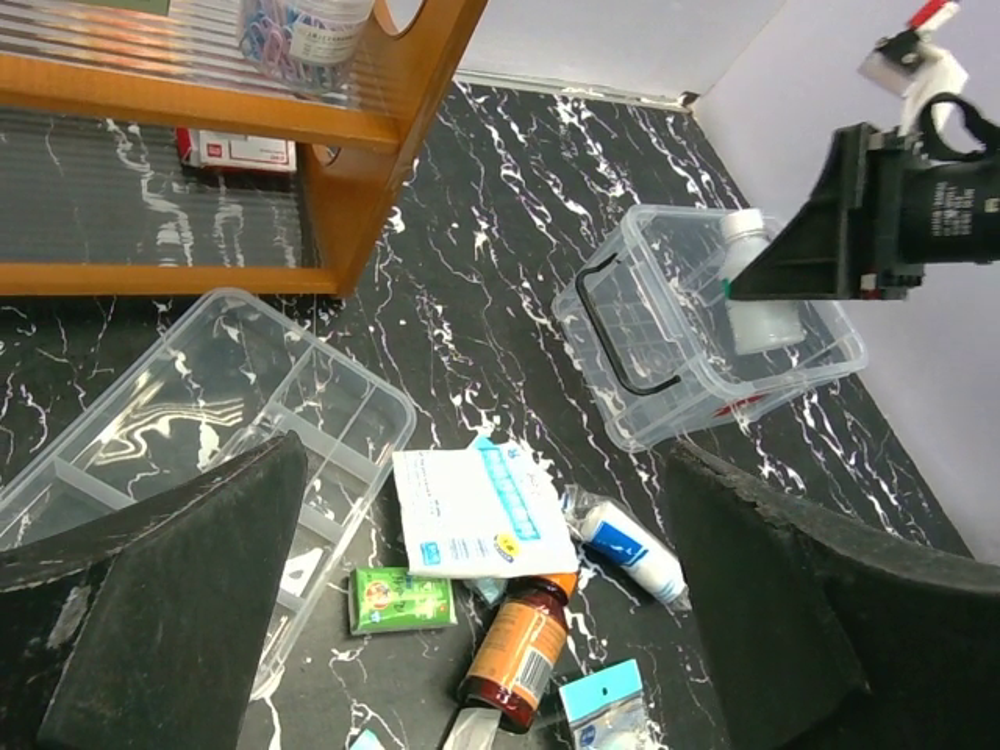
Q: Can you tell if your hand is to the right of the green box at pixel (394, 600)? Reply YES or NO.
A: YES.
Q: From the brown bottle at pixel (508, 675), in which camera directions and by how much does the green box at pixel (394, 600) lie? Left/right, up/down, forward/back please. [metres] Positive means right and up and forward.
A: -0.065, +0.037, +0.014
